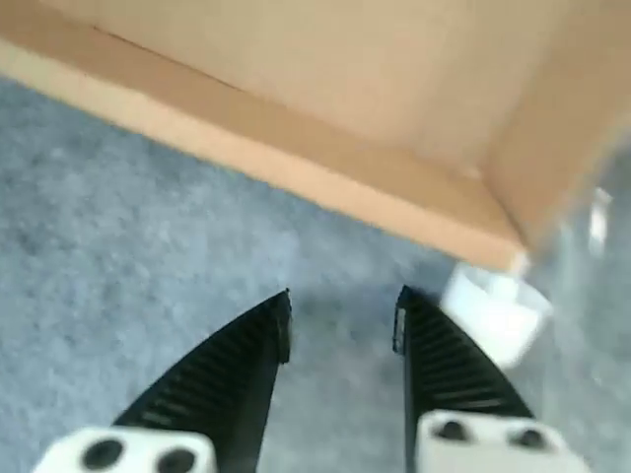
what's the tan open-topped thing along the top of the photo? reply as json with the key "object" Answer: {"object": "cardboard box"}
Tell me the distance between the spot seen at x=119, y=227 and the box seen at x=297, y=129. No need to be exact. Use a full sentence. Answer: Going straight from the spot seen at x=119, y=227 to the box seen at x=297, y=129 covers 6cm.
Identify the one closer to the camera: the box seen at x=297, y=129 or point x=22, y=198. Use a full sentence. Answer: Comparing the box seen at x=297, y=129 with point x=22, y=198, the nearer to the camera is the box seen at x=297, y=129.
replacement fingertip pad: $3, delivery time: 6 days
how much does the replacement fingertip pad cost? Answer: the replacement fingertip pad costs $3.
Say the depth of point x=113, y=184. No need to be exact. Use a full sentence. Answer: The z-distance from the camera to point x=113, y=184 is 12cm.
is the camera less than 20cm away from the spot seen at x=119, y=227 Answer: Yes.
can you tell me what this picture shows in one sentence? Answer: a gripper with two dark fingers is over a mottled grey surface, near an open cardboard box and a small white object.
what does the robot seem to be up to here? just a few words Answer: reaching for a small item
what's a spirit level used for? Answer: it's used to check whether a surface is perfectly horizontal or vertical.
